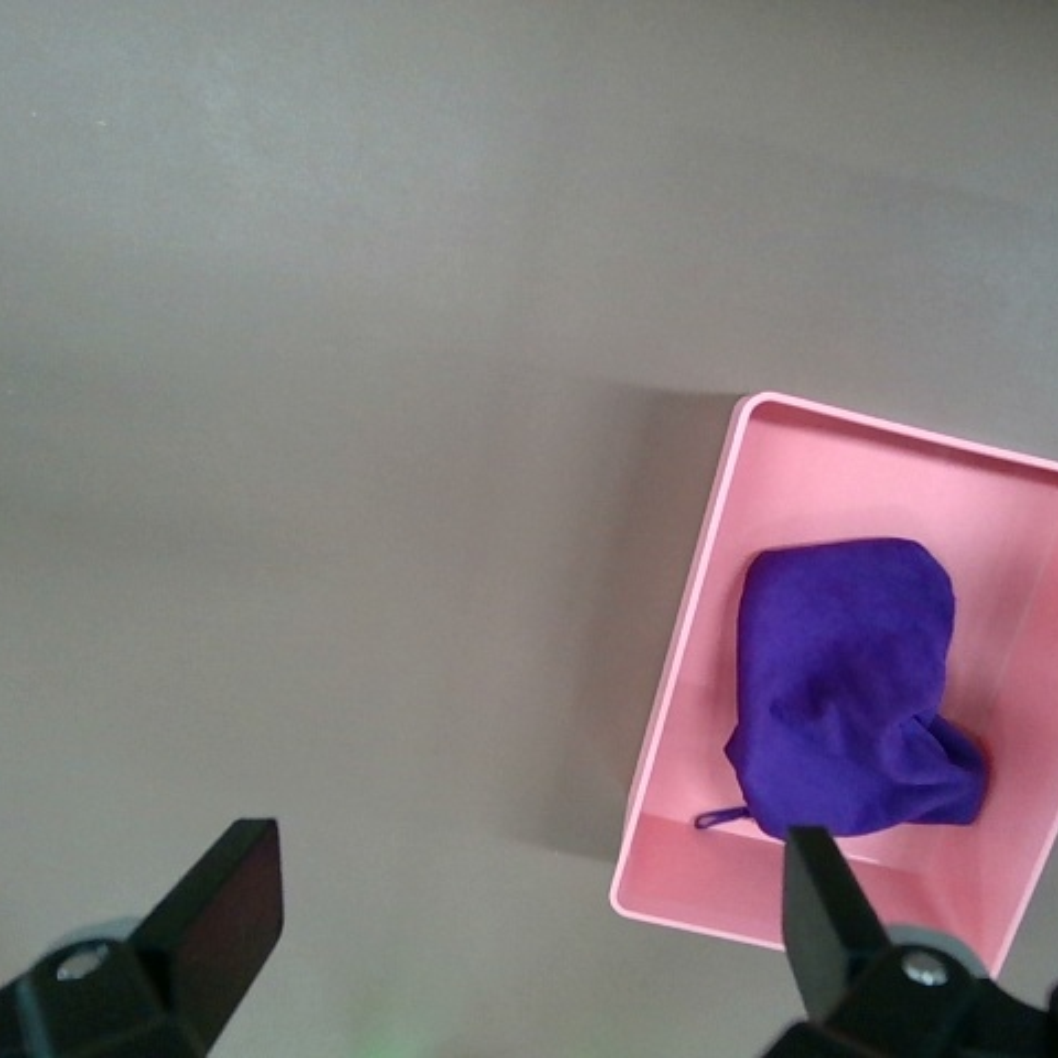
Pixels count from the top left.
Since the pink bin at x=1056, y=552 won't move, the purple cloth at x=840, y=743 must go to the right in the image to meet it.
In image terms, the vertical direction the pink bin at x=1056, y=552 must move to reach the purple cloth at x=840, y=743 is down.
